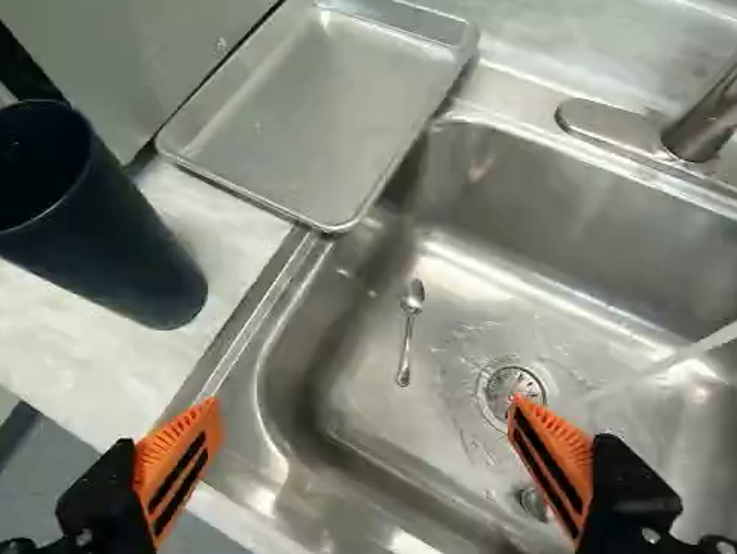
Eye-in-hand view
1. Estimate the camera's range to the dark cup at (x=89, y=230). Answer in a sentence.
The distance from the camera to the dark cup at (x=89, y=230) comes out to 0.198 meters.
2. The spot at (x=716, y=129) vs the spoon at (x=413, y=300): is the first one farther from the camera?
No.
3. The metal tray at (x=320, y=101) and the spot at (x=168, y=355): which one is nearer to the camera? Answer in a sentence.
Between the metal tray at (x=320, y=101) and the spot at (x=168, y=355), the lens is nearest to the spot at (x=168, y=355).
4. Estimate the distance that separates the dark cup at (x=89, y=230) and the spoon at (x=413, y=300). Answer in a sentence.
A string stretched from the dark cup at (x=89, y=230) to the spoon at (x=413, y=300) would measure 0.419 meters.
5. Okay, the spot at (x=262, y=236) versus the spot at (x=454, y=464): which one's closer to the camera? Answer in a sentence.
In the comparison between the spot at (x=262, y=236) and the spot at (x=454, y=464), the closer to the camera is the spot at (x=262, y=236).
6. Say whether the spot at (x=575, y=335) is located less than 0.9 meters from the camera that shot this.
Yes.
